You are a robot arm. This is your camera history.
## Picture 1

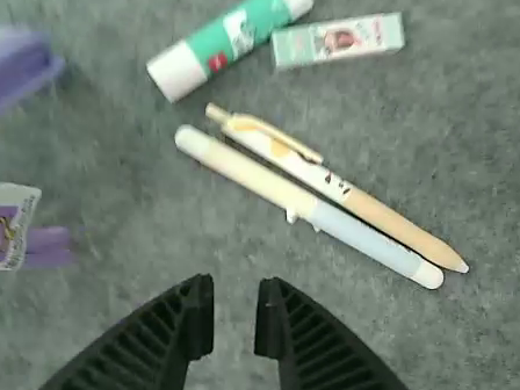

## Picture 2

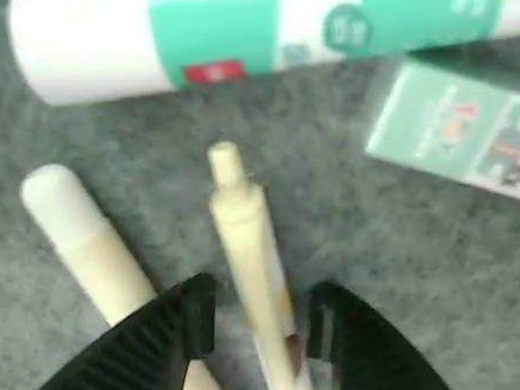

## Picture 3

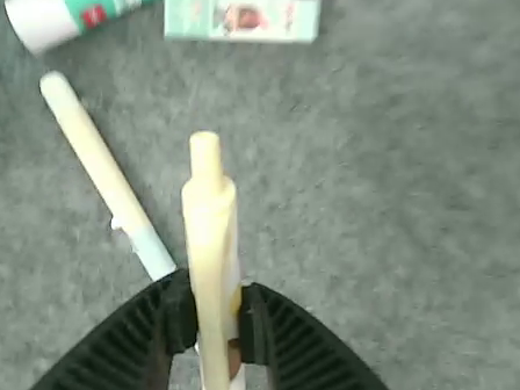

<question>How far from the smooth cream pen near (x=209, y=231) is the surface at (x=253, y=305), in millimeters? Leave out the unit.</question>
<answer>23</answer>
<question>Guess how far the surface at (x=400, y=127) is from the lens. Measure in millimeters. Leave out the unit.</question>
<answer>238</answer>
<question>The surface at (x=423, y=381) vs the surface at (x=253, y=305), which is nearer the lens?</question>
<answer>surface at (x=253, y=305)</answer>
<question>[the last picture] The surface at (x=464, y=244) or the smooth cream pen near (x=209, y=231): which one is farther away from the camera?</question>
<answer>surface at (x=464, y=244)</answer>
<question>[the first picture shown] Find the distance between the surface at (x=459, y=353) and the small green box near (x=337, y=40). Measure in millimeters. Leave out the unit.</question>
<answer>162</answer>
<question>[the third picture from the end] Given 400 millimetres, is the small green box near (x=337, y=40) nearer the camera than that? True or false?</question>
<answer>true</answer>
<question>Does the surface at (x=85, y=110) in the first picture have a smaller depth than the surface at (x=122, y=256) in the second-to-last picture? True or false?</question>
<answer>false</answer>
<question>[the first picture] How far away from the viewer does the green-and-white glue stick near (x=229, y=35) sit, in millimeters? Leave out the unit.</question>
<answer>244</answer>
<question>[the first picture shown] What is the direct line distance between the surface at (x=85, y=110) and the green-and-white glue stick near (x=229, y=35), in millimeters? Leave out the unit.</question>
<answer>80</answer>
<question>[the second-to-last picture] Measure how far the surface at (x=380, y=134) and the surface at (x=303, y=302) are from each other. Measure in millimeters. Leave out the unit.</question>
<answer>50</answer>
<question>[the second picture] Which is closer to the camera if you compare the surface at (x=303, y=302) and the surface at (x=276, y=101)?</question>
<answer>surface at (x=276, y=101)</answer>
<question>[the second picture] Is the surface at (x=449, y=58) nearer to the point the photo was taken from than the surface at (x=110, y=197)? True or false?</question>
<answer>true</answer>
